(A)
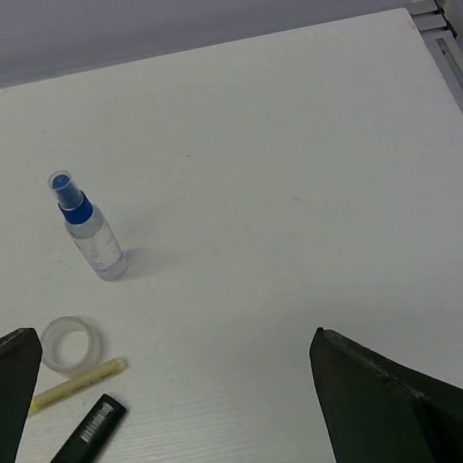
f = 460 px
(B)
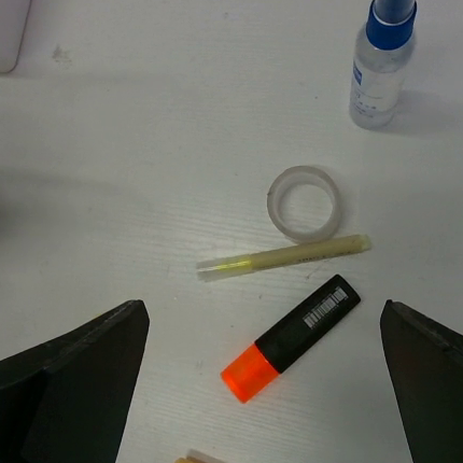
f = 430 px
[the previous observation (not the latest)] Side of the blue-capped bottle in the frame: left.
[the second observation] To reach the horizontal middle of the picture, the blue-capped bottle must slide left.
